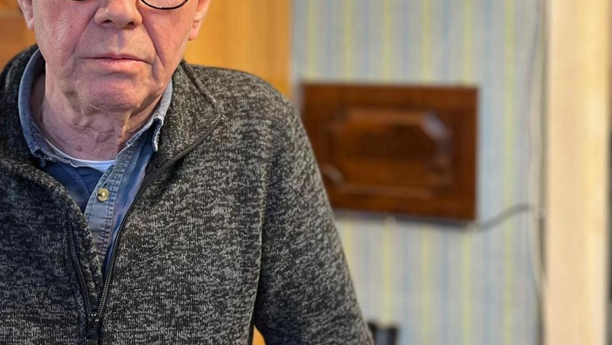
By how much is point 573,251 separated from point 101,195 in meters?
1.35

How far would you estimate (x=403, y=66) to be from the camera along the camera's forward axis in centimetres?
223

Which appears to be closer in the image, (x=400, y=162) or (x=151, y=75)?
(x=151, y=75)

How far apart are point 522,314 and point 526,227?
0.64 ft

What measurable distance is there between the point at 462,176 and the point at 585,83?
0.33 m

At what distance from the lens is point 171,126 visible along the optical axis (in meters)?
1.10

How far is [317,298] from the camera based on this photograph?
3.87ft

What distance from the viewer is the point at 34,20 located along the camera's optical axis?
1024mm

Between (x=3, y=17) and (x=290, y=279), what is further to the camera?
(x=3, y=17)

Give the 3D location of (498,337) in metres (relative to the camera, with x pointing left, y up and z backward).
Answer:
(-0.43, -0.37, -2.22)

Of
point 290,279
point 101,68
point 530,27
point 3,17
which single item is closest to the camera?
point 101,68

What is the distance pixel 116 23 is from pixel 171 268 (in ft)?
0.96

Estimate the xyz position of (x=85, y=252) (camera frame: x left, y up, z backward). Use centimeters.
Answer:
(24, -9, -102)

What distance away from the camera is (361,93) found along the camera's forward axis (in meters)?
2.25

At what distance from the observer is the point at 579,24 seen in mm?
2103

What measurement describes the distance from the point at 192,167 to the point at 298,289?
0.66ft

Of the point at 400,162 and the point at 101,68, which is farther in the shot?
the point at 400,162

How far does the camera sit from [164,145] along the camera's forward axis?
1.09m

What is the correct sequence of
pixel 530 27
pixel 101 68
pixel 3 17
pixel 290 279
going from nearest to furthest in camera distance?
pixel 101 68 < pixel 290 279 < pixel 3 17 < pixel 530 27

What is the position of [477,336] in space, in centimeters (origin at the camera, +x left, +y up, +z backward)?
(-39, -37, -223)

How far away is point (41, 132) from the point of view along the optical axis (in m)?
1.09

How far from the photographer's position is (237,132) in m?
1.16

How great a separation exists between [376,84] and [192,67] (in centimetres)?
109
